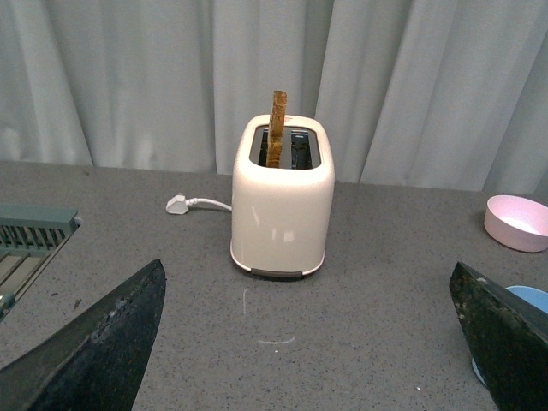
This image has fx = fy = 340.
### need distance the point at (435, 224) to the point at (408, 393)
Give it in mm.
Estimated: 343 mm.

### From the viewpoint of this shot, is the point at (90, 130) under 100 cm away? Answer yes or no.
Yes.

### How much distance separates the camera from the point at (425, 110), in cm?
Close to 62.8 cm.

